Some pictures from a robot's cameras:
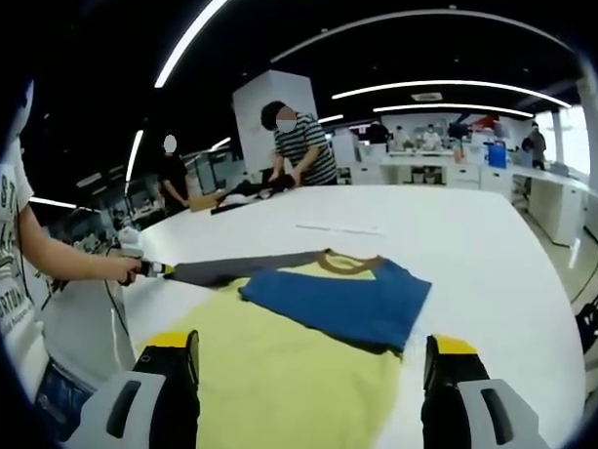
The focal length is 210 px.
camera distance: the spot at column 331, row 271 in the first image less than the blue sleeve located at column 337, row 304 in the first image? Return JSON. {"result": false}
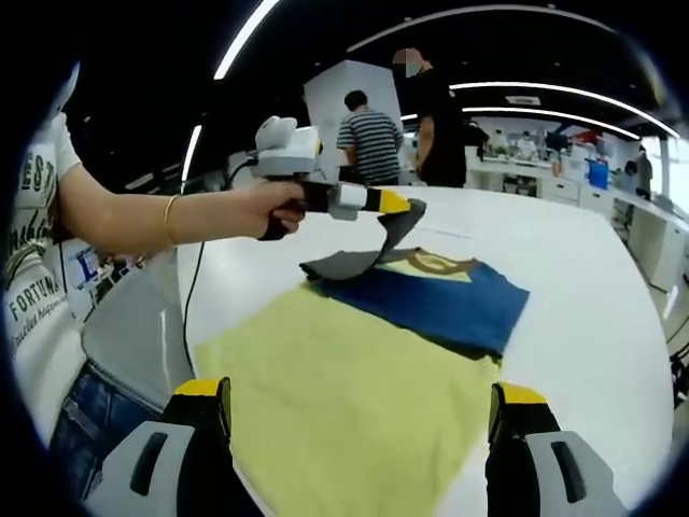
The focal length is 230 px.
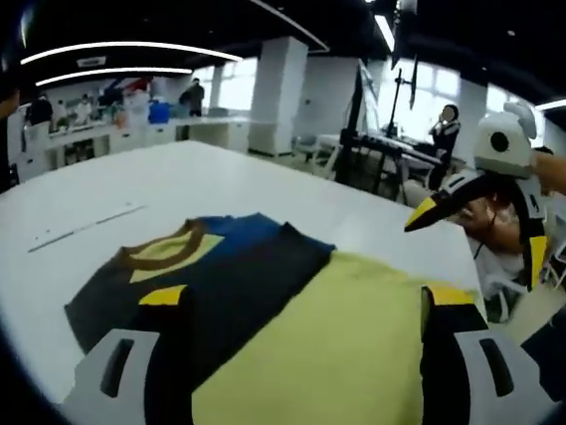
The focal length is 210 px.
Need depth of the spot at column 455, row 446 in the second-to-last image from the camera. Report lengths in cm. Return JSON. {"result_cm": 13}
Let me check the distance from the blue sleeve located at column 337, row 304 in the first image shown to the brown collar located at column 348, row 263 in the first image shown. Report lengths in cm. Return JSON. {"result_cm": 12}
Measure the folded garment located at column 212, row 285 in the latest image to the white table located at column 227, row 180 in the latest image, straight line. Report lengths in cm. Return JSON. {"result_cm": 34}
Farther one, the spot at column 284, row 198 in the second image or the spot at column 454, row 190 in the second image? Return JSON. {"result": "spot at column 454, row 190 in the second image"}
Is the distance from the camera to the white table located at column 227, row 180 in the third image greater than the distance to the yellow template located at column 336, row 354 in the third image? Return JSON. {"result": true}
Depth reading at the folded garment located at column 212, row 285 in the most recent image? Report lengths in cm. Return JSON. {"result_cm": 20}
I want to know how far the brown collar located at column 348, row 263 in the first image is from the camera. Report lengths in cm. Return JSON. {"result_cm": 39}
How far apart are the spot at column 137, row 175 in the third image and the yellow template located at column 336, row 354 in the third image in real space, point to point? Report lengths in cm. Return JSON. {"result_cm": 59}
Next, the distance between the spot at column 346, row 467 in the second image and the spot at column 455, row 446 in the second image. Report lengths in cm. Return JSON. {"result_cm": 9}
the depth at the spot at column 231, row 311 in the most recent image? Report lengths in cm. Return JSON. {"result_cm": 18}
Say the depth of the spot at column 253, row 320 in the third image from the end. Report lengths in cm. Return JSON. {"result_cm": 29}
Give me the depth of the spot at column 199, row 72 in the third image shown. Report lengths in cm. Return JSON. {"result_cm": 501}
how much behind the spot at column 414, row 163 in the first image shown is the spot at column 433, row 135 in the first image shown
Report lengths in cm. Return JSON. {"result_cm": 232}
